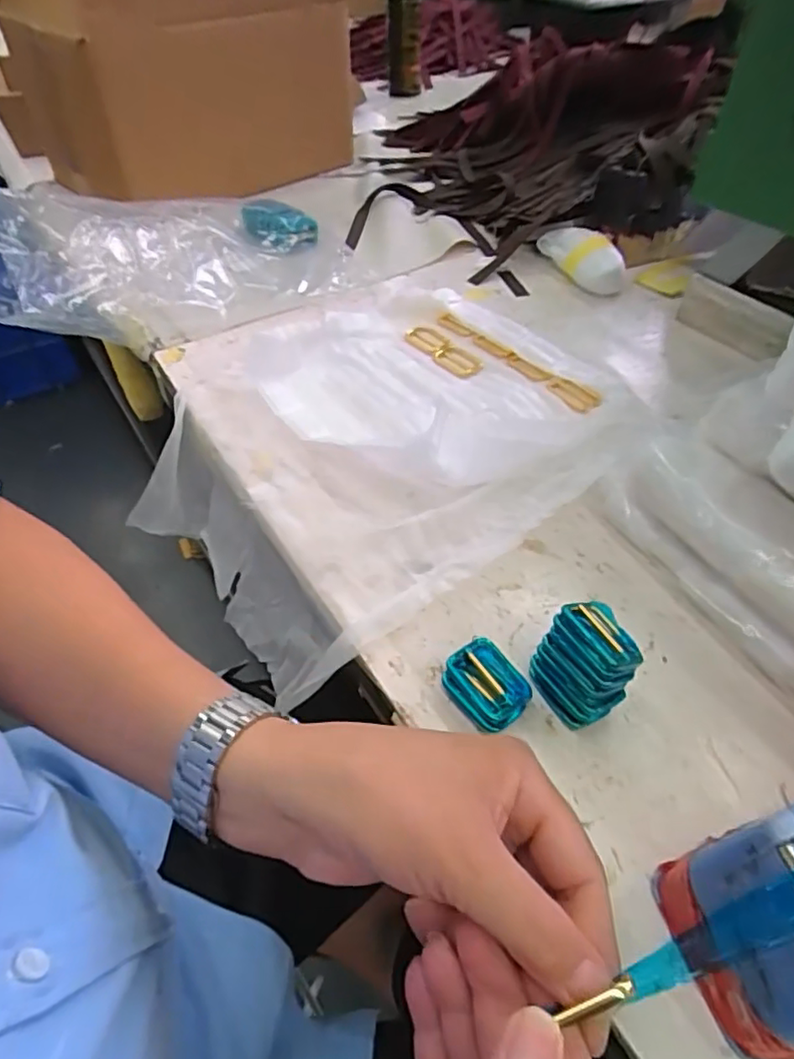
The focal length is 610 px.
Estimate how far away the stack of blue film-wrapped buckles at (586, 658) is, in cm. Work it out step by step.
Opposite edges: (554, 615), (620, 703)
Physical span ~ 5.9 cm
Span in the image = sqrt((620 - 554)**2 + (703 - 615)**2) = 110 px
Depth = focal length * physical span / span in the image = 610 * 5.9 / 110 = 32.7 cm
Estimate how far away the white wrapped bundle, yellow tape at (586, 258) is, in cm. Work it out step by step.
Opposite edges: (551, 230), (618, 293)
Physical span ~ 10.3 cm
Span in the image = sqrt((618 - 551)**2 + (293 - 230)**2) = 92 px
Depth = focal length * physical span / span in the image = 610 * 10.3 / 92 = 68.3 cm
